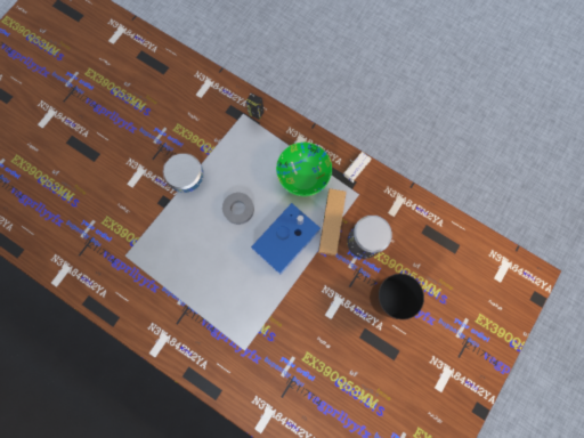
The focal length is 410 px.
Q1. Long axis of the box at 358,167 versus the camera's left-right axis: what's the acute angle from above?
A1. 50°.

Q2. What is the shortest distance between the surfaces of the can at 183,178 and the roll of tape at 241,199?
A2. 7 cm.

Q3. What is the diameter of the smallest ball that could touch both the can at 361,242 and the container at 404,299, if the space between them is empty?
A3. 5 cm.

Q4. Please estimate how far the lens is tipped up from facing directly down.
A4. 12°.

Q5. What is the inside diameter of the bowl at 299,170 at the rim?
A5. 12 cm.

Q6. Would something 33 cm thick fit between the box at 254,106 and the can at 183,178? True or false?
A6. False.

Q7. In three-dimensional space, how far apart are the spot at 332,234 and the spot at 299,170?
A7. 17 cm.

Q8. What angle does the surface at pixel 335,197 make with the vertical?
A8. 90°.

